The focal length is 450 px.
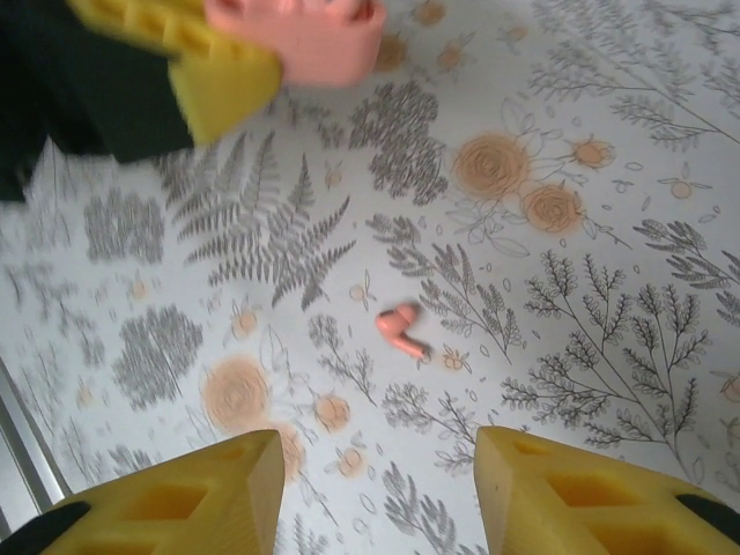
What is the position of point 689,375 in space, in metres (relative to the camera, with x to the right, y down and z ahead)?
(0.150, 0.046, 0.212)

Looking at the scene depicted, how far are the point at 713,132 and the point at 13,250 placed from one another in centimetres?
44.5

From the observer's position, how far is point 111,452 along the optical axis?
263mm

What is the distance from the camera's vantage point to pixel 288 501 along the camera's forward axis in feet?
0.77

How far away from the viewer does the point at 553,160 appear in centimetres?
25.0

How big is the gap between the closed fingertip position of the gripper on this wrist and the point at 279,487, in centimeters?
2.1

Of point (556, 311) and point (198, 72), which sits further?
point (556, 311)

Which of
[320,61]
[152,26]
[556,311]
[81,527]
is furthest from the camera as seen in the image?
[556,311]

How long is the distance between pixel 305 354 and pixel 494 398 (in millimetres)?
104

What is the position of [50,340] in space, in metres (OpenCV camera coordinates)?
(-0.210, 0.041, 0.291)

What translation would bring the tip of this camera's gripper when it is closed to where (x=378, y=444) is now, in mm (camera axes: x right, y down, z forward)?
(2, 51, 140)

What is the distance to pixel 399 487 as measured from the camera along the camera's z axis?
0.742 ft

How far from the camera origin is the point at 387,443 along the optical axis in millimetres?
233

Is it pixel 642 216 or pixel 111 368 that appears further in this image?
pixel 111 368

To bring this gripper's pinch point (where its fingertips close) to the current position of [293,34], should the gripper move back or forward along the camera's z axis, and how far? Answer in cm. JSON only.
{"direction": "forward", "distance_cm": 5.6}

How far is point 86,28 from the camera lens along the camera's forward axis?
0.12 metres

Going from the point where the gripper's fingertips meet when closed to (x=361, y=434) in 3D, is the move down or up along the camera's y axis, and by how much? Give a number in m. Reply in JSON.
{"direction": "down", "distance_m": 0.047}

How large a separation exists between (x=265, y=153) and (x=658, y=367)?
0.25 m

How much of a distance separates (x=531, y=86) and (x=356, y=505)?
25.2 cm

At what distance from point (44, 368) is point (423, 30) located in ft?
1.07

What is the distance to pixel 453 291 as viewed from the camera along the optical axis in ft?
0.80

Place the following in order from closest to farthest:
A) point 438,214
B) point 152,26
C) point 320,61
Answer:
point 152,26 → point 320,61 → point 438,214

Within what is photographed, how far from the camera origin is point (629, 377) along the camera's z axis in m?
0.22

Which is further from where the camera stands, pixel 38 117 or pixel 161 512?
pixel 38 117

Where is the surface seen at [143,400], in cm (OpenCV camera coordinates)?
(-13.7, 7.3, 26.7)

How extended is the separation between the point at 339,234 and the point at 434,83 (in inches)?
4.35

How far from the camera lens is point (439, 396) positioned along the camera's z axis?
0.764ft
